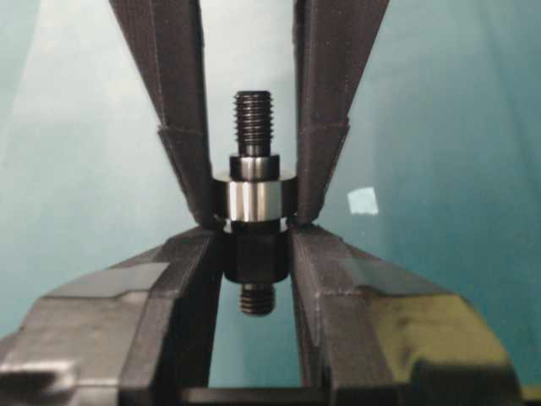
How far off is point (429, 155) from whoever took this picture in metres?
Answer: 0.239
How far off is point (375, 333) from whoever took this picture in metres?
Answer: 0.069
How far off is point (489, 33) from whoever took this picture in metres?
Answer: 0.257
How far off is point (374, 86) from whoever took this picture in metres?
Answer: 0.258
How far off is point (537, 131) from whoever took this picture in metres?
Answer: 0.236
